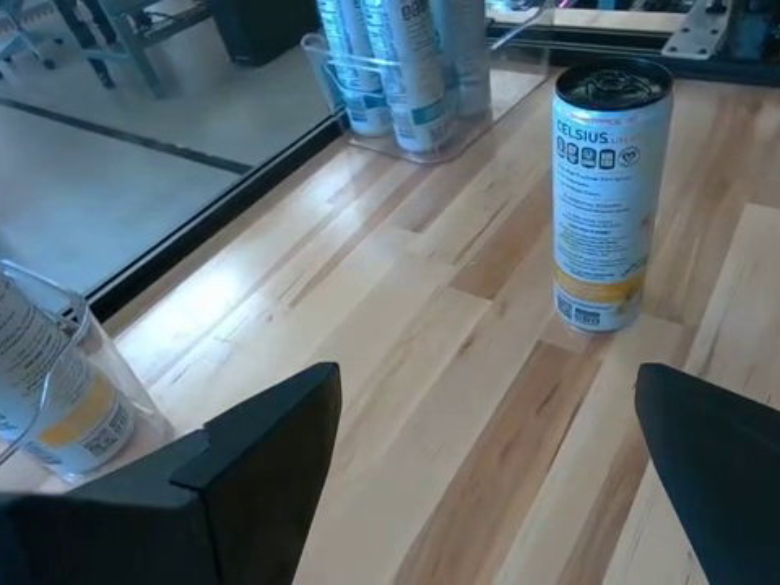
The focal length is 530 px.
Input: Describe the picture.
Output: A black two-fingered gripper reaches over a striped wooden tabletop with a lone can standing on it and more cans in clear plastic bins.
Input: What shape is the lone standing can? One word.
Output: Cylindrical
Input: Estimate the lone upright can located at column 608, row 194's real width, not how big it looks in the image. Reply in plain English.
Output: Around 2.1 in, I'd say.
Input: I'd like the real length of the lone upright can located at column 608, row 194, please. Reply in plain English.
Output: 6.2 in, roughly.
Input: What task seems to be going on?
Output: A gripper seems to be sorting drink cans into clear bins.
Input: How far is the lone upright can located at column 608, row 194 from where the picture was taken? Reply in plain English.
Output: Estimated at 10.3 in.
